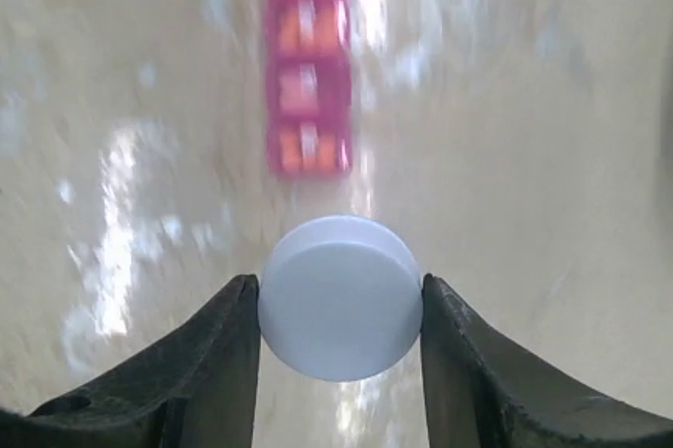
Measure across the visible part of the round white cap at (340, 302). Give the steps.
Real span ~ 4.0 cm
Edges: (340, 216), (340, 380)
Span in the image = 380 - 216 = 164 px
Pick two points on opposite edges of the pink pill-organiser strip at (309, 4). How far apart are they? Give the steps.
Real span ~ 4.0 cm
Edges: (264, 5), (347, 4)
Span in the image = sqrt((347 - 264)**2 + (5 - 4)**2) = 83 px
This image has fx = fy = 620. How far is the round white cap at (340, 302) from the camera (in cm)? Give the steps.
Depth = focal length * real span / span in the image = 620 * 4.0 / 164 = 15.1 cm
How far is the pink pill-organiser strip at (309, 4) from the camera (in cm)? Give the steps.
Depth = focal length * real span / span in the image = 620 * 4.0 / 83 = 29.9 cm
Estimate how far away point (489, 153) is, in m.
0.32
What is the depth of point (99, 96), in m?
0.30
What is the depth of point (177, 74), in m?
0.30
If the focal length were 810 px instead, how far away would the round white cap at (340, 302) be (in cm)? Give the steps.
Depth = focal length * real span / span in the image = 810 * 4.0 / 164 = 19.8 cm
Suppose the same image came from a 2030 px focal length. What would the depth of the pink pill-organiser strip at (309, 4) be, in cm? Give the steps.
Depth = focal length * real span / span in the image = 2030 * 4.0 / 83 = 97.8 cm
